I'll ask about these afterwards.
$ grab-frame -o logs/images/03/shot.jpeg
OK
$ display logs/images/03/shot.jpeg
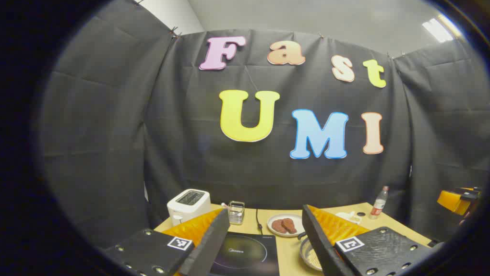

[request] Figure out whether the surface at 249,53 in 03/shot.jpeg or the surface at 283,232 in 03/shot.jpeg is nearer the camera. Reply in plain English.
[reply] That would be the surface at 283,232 in 03/shot.jpeg.
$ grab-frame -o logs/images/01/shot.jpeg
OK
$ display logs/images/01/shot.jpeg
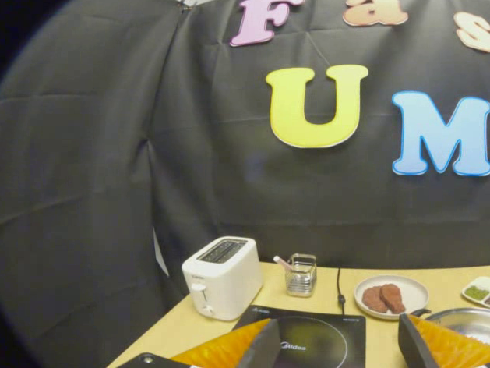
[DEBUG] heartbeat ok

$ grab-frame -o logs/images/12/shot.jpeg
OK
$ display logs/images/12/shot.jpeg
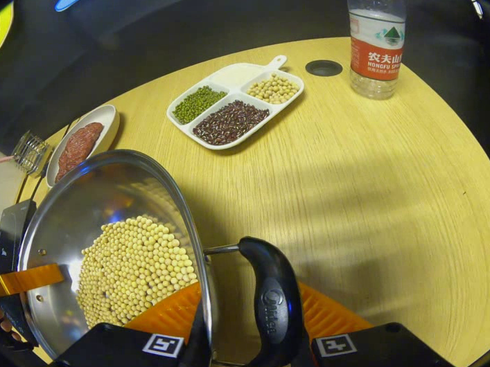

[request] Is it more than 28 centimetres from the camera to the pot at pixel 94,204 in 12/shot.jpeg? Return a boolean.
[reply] False
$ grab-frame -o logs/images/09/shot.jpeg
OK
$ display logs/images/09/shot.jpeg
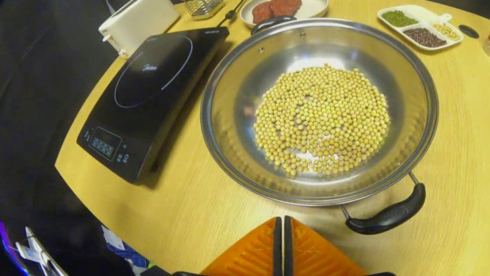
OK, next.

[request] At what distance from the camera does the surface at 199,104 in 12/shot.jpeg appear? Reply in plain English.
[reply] I'd estimate 28.4 centimetres.
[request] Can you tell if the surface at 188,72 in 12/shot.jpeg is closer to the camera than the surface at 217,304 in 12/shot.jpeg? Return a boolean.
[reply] False
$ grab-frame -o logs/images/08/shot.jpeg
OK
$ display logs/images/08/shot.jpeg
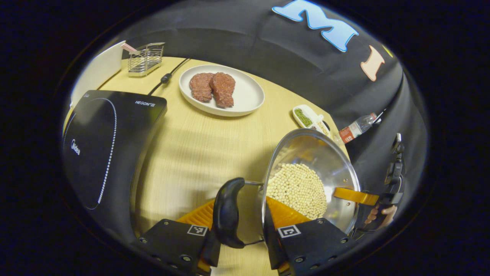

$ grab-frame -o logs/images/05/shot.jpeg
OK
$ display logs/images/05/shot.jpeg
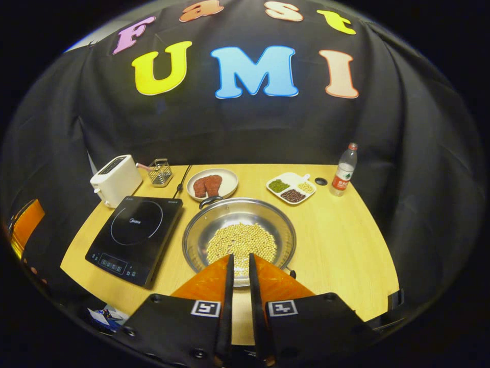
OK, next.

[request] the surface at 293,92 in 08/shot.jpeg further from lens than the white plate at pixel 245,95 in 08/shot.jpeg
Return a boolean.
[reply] True
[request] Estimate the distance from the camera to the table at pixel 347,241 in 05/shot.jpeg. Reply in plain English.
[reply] Roughly 38.1 centimetres from the viewpoint.
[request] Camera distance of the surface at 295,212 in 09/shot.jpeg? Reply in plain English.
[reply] It's 23.1 centimetres away.
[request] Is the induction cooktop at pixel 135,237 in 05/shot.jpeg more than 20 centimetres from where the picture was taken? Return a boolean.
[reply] True
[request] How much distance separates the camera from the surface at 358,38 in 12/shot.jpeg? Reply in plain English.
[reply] Roughly 16.0 centimetres from the viewpoint.
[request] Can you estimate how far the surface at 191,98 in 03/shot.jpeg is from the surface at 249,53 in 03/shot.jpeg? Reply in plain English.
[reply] They're about 53.2 centimetres apart.
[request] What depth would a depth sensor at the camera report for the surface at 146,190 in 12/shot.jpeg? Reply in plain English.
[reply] It's about 18.3 centimetres away.
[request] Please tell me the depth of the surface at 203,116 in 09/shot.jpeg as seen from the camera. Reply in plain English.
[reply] Around 25.3 centimetres.
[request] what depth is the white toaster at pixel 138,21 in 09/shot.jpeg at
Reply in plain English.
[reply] The camera is 47.8 centimetres from the white toaster at pixel 138,21 in 09/shot.jpeg.
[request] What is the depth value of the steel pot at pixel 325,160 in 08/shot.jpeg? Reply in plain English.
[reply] I'd estimate 24.5 centimetres.
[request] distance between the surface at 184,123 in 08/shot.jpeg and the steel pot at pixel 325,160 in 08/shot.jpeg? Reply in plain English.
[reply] My estimate is 32.1 centimetres.
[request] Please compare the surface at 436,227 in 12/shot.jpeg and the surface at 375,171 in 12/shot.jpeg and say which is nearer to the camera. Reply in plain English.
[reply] Pretty sure it's the surface at 436,227 in 12/shot.jpeg.
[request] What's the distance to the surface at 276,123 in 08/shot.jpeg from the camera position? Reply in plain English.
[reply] Approximately 31.4 centimetres.
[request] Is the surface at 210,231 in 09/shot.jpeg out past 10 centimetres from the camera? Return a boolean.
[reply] True
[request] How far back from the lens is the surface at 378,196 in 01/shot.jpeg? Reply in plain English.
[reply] Somewhere near 74.8 centimetres.
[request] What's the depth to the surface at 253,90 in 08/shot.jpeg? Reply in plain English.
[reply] I'd estimate 32.3 centimetres.
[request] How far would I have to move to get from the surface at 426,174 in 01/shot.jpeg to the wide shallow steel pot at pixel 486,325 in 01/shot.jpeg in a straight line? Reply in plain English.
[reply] Just about 58.8 centimetres.
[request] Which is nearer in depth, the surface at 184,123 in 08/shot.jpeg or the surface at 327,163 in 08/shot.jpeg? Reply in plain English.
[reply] The surface at 184,123 in 08/shot.jpeg is nearer the lens.
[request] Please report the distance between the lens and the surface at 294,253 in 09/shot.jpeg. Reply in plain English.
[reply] Close to 9.4 centimetres.
